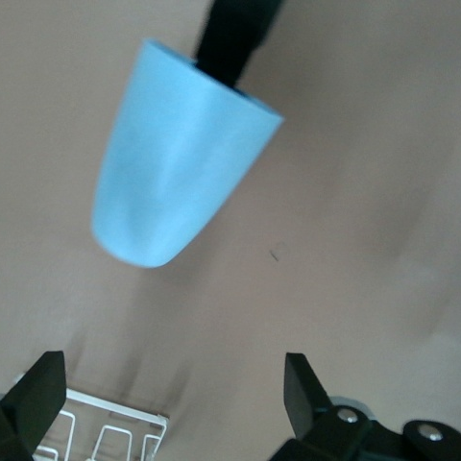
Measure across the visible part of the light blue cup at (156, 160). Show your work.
Physical size ≈ 7.4 cm
Opposite edges: (111, 132), (223, 201)
Size in pixels = √((223 − 111)² + (201 − 132)²) = 132 px
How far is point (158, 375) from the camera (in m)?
0.548
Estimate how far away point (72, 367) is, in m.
0.535
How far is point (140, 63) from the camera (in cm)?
18.6
